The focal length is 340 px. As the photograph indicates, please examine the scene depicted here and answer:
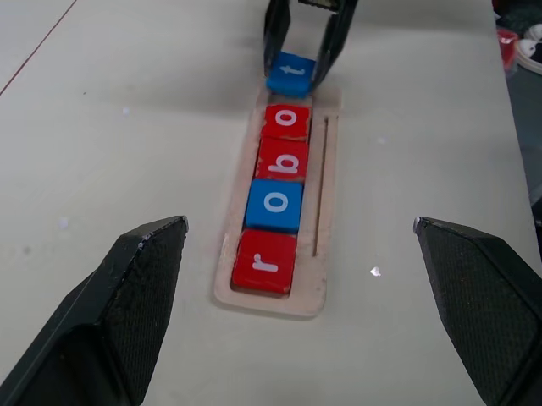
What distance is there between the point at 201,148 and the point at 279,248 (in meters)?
0.091

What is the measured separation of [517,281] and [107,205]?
20.3cm

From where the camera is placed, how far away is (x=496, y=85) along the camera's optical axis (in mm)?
260

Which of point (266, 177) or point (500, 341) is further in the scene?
point (266, 177)

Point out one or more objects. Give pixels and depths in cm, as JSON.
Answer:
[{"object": "wooden tray", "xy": [326, 169], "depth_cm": 21.5}]

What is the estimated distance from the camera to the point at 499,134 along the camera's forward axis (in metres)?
0.235

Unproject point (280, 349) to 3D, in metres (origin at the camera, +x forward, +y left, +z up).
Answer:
(0.165, -0.005, -0.072)

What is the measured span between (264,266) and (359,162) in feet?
0.319

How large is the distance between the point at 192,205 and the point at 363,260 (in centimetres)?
10.6

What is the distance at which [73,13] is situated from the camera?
294mm

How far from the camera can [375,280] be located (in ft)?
0.599

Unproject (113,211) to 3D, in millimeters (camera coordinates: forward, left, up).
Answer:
(200, 95, -4)

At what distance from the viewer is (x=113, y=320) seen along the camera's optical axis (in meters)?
0.061

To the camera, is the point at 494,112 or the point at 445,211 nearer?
the point at 445,211

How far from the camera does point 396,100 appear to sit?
249mm

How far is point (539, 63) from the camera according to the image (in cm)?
122.3

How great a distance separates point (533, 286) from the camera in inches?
2.44

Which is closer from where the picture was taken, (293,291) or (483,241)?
(483,241)
